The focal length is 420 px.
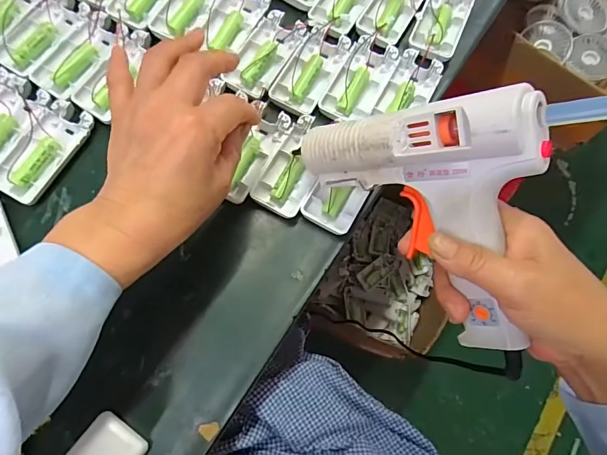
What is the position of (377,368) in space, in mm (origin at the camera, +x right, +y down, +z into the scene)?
(186, 353, 1046)

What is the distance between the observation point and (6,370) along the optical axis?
20.4 centimetres

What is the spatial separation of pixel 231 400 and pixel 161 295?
4.03 inches

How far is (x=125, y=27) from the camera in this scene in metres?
0.397

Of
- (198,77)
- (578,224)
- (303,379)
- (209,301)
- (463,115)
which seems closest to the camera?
(463,115)

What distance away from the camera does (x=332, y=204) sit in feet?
1.178

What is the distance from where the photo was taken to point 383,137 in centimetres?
27.4

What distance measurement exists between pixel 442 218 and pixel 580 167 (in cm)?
111.8

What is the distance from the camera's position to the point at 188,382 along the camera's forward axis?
0.329 m

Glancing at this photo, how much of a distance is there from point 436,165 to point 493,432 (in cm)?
96.6

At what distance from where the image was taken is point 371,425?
1.406ft

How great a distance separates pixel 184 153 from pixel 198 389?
0.618 feet

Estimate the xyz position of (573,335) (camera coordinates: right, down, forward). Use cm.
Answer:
(15.1, 6.0, 23.3)

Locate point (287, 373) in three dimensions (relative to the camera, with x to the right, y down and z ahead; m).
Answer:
(-0.016, 0.154, 0.440)

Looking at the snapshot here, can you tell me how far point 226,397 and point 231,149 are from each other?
191 millimetres

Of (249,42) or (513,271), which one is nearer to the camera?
(513,271)

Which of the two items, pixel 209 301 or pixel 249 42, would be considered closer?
pixel 209 301

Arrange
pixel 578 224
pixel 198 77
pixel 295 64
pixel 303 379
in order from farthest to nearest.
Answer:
pixel 578 224 → pixel 303 379 → pixel 295 64 → pixel 198 77

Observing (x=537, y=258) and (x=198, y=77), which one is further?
(x=198, y=77)

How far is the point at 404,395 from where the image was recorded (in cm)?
101.8

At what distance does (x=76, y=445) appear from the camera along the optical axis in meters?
0.301

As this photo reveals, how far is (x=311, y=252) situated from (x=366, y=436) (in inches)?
8.14

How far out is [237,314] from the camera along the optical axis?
0.345 meters
